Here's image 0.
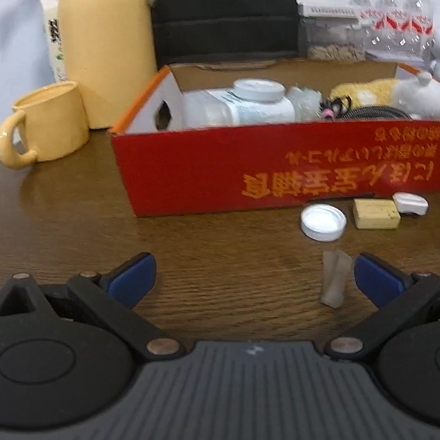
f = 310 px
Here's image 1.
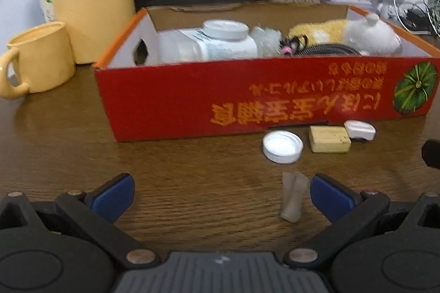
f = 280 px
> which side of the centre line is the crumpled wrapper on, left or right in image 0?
Right.
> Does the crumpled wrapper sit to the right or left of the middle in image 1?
Right.
